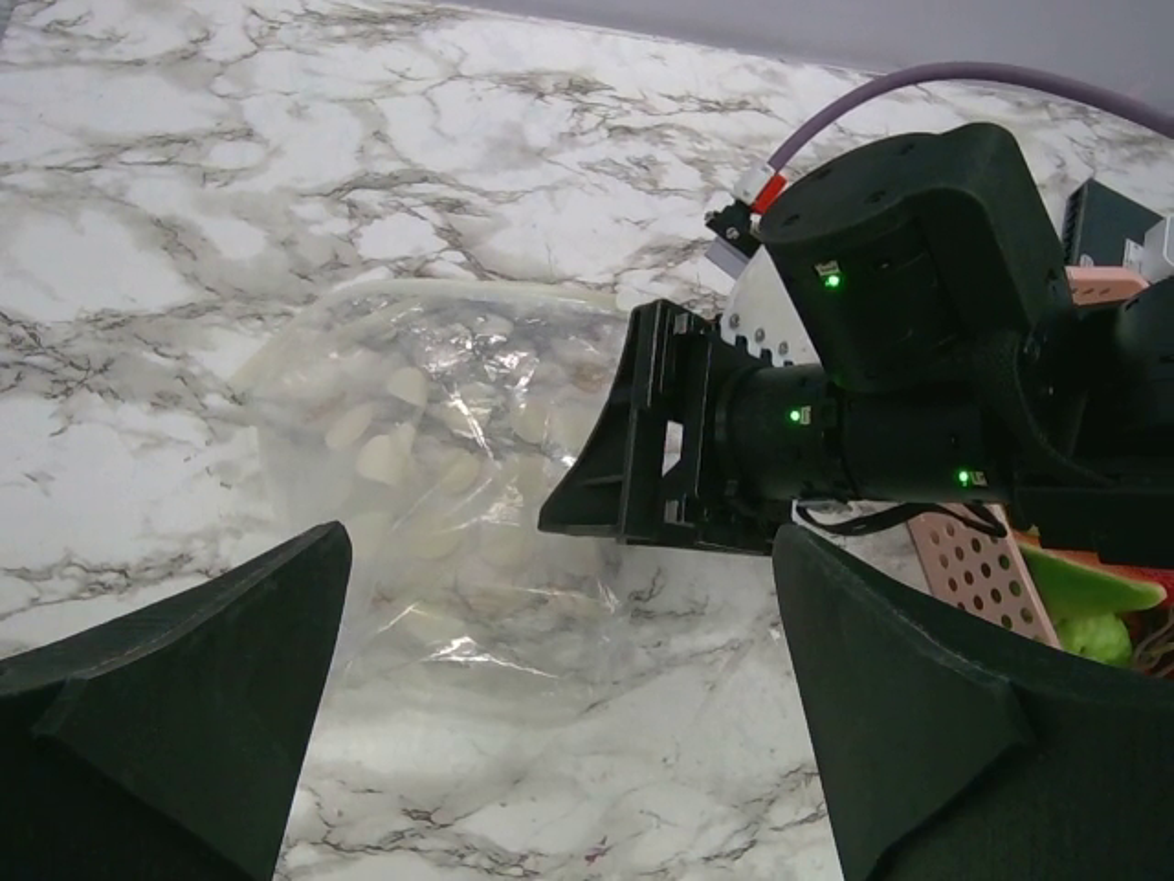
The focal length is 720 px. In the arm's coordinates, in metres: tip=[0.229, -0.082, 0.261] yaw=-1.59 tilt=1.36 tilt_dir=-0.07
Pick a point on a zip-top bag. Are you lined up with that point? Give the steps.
Zip-top bag: at (441, 496)
Going straight down, the gripper lands at: (471, 709)
Offset right in the picture ≈ -0.025 m
Offset up in the picture ≈ 0.116 m
Picture right, in the arm's axes = (cos(yaw), sin(yaw)) = (cos(-1.59), sin(-1.59)) = (-0.019, -1.000)
Picture up, in the arm's axes = (-sin(yaw), cos(yaw)) = (1.000, -0.019)
Move = offset right × picture right + offset up × picture up = -0.025 × (-0.019, -1.000) + 0.116 × (1.000, -0.019) = (0.116, 0.023) m
New position = tip + move = (0.229, -0.082) + (0.116, 0.023) = (0.345, -0.059) m
Length of the move = √(0.116² + 0.023²) = 0.118 m
Lined up (within 0.02 m)? 0.118 ≥ 0.02, so no
